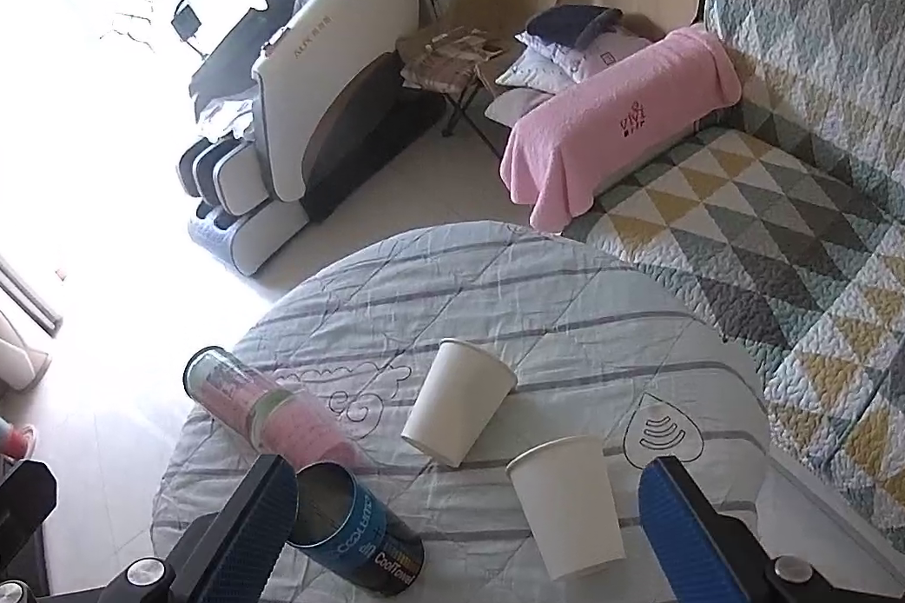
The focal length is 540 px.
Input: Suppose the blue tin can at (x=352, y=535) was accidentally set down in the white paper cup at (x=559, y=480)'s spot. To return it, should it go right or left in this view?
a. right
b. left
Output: b
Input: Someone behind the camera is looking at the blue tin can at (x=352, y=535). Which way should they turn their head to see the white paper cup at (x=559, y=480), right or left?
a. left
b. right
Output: b
